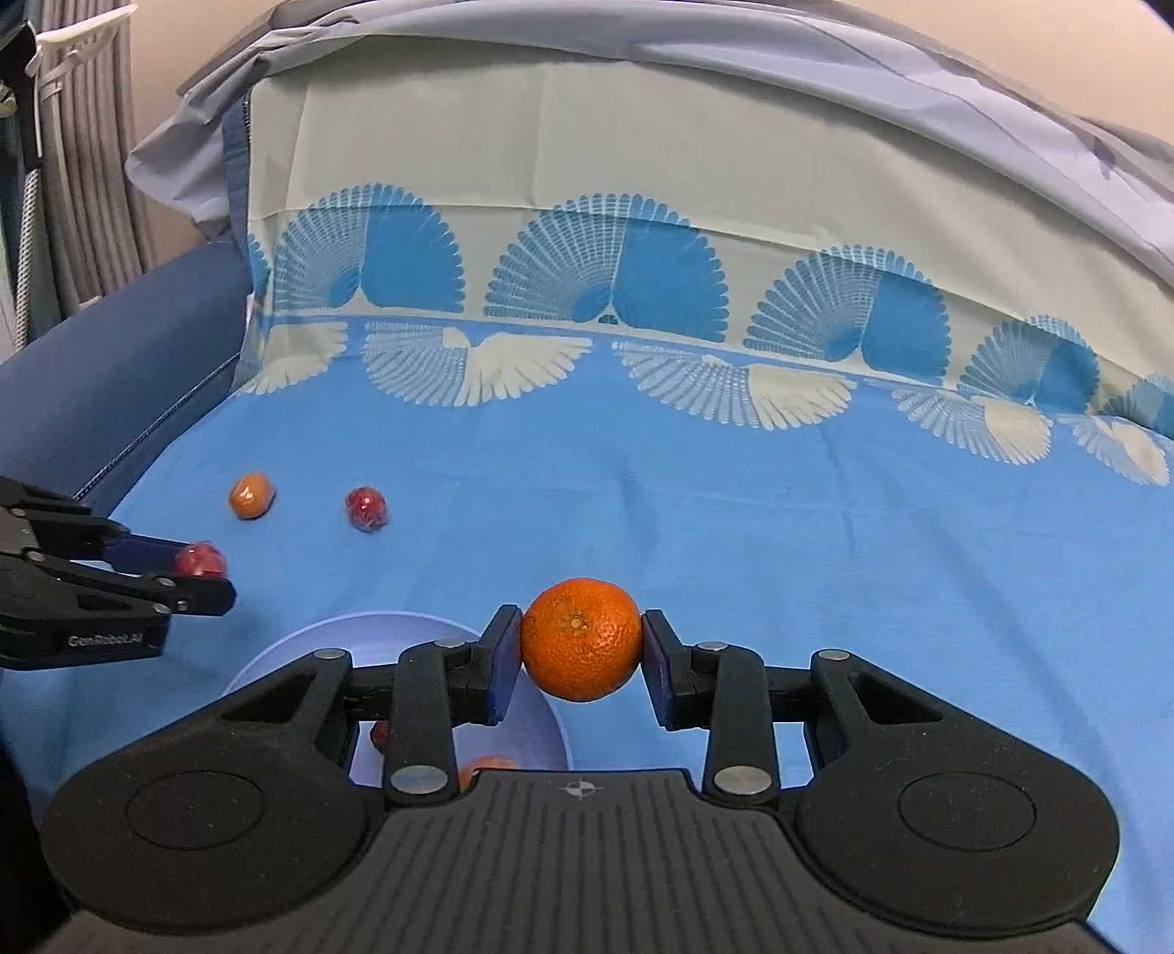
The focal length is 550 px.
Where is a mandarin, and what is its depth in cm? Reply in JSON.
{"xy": [580, 630], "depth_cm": 13.3}
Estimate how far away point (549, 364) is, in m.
0.581
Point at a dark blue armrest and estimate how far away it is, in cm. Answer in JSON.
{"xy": [161, 382], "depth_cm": 45.3}
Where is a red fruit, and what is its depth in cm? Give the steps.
Location: (365, 501)
Endpoints: (359, 487), (374, 530)
Size in pixels = √((374 − 359)² + (530 − 487)²) = 46 px
Real size ≈ 3.4 cm
Distance from the camera = focal length × real size / size in pixels = 550 × 3.4 / 46 = 40.7 cm
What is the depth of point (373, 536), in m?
0.397
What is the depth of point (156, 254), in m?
0.800
